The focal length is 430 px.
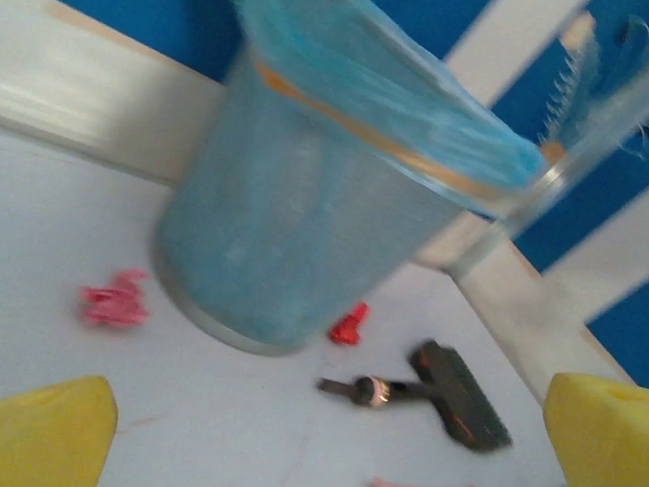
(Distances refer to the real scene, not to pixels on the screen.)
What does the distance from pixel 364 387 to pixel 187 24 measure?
40.1 cm

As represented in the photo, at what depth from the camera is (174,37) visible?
0.424 metres

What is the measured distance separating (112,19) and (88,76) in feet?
0.207

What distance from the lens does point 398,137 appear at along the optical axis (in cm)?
25.2

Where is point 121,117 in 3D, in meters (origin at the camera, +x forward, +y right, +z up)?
(0.459, -0.221, 0.137)

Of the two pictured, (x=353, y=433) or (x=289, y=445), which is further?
(x=353, y=433)

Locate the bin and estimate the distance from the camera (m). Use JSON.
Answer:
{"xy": [299, 194], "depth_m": 0.293}

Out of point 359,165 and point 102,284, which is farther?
point 102,284

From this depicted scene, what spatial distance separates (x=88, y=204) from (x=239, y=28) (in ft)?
0.764

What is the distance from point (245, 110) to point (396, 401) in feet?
1.143

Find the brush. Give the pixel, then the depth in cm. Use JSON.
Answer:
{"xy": [441, 390], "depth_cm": 51.2}

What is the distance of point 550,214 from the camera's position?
0.823 metres

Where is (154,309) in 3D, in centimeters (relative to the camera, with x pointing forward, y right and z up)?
(36.2, -14.5, -5.6)

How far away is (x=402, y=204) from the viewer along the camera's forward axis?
0.287 meters

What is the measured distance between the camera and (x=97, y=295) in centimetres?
31.0

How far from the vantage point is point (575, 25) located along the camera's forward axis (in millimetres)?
592

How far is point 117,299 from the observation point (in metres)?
0.318

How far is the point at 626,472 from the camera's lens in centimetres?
7.2

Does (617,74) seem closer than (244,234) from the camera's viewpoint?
No
